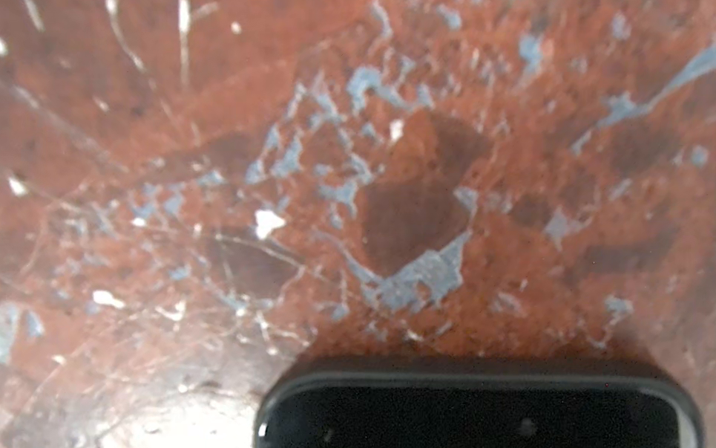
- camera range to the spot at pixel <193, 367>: 3.6 inches
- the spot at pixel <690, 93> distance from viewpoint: 2.8 inches
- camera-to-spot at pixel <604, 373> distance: 2.9 inches
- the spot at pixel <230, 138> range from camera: 3.3 inches
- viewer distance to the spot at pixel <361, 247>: 3.3 inches
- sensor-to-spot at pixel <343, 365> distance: 3.3 inches
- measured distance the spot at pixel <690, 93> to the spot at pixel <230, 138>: 2.7 inches
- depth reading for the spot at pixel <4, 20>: 3.5 inches
